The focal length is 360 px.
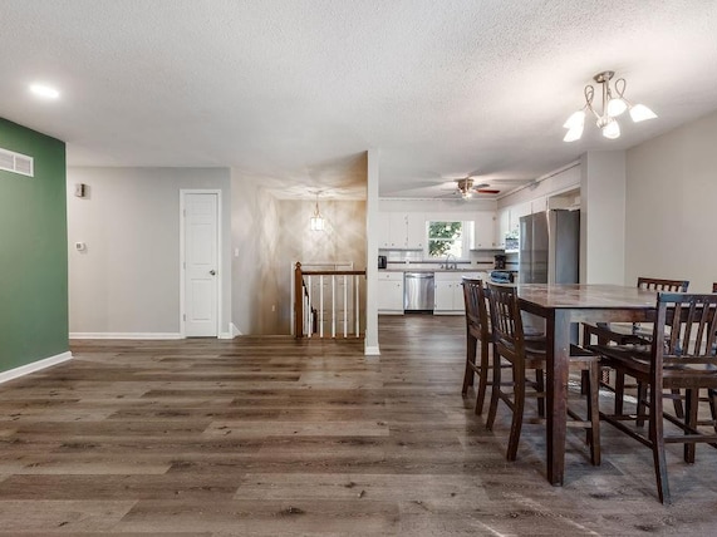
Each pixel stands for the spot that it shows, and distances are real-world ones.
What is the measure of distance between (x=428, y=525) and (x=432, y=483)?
279mm

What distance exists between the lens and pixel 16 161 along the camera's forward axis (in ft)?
11.4

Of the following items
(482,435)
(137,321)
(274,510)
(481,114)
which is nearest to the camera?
(274,510)

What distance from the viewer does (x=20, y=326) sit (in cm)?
356

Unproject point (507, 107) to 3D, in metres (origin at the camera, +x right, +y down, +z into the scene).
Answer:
(1.24, -1.34, 3.00)

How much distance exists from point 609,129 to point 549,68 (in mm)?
604

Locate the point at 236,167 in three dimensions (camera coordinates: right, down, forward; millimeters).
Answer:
(-1700, -1411, 5079)

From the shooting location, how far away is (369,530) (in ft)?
4.89

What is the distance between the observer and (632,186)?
414 cm

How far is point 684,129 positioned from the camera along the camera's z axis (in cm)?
341

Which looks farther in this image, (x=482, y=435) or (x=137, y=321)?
(x=137, y=321)

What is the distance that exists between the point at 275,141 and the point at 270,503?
3.36 m

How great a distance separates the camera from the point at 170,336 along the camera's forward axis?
5118mm

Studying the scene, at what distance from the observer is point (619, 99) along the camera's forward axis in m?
2.27

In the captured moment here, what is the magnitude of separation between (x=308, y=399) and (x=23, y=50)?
2960 mm

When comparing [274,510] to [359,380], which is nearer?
[274,510]

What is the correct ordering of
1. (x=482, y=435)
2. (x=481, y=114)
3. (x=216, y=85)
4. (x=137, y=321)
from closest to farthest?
(x=482, y=435), (x=216, y=85), (x=481, y=114), (x=137, y=321)

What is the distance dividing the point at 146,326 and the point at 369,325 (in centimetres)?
324

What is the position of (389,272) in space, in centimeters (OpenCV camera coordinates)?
(61, 9, 699)

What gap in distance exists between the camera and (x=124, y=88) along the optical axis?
8.92 feet

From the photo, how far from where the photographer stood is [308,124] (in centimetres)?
342

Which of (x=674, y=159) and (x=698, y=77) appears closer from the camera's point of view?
(x=698, y=77)

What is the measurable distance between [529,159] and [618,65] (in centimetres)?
229
